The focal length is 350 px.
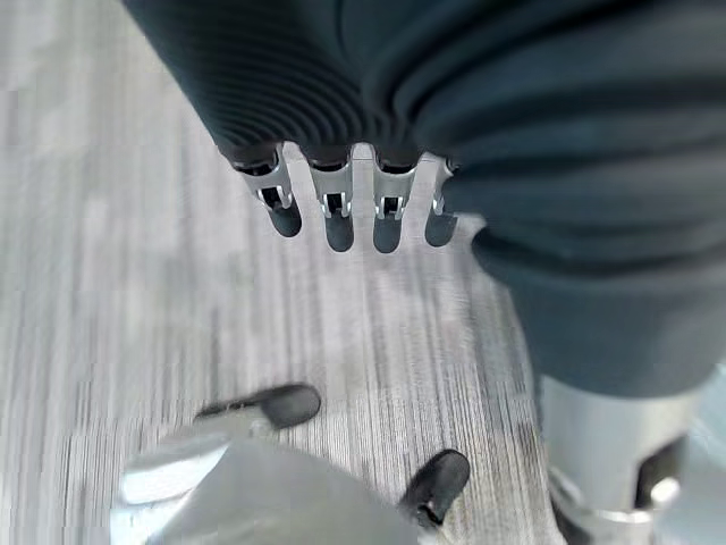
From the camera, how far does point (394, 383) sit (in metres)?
0.569

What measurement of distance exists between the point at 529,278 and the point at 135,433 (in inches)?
24.04

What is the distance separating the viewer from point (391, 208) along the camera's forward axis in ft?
0.501

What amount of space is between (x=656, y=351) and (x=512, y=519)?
625 millimetres

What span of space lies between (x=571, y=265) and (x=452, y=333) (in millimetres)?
552

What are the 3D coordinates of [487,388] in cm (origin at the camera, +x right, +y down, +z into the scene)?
(19.3, 15.9, 58.7)

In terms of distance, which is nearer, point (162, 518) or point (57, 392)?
point (162, 518)

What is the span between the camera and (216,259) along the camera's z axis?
56.6 centimetres

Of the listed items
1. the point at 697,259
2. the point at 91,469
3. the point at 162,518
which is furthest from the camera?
the point at 91,469

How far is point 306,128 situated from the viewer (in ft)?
0.272

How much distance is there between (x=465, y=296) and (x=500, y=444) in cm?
24.5

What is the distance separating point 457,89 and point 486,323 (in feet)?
1.933

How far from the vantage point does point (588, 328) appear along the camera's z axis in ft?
0.203

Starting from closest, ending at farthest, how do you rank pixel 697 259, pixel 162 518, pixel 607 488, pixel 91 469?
pixel 697 259
pixel 607 488
pixel 162 518
pixel 91 469

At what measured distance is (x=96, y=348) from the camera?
521mm

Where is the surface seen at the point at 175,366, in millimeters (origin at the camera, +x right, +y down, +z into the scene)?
(-291, 109, 532)

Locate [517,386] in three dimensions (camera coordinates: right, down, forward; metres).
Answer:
(0.247, 0.157, 0.595)

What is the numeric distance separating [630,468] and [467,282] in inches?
22.18

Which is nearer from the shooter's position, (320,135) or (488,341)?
(320,135)

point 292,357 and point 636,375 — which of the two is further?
point 292,357

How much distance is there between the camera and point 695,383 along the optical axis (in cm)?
6.1

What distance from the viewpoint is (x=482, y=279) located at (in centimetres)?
62.2

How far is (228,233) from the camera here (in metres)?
0.575
